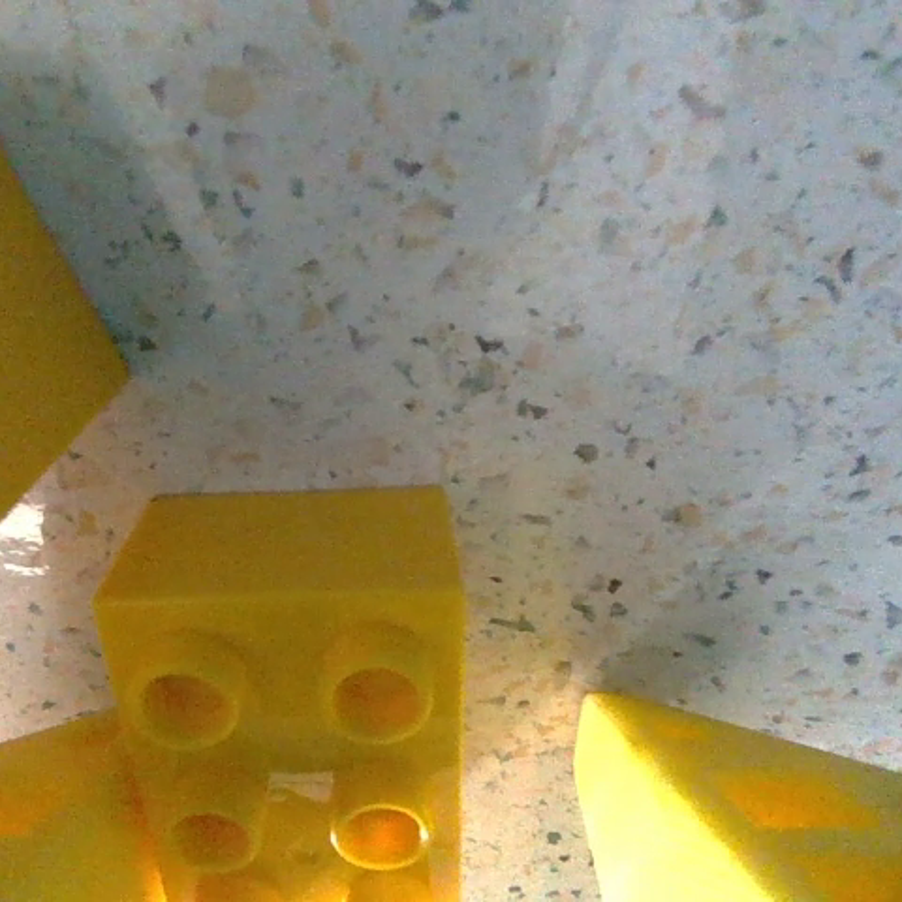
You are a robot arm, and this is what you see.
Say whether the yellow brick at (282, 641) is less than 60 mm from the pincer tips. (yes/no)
yes
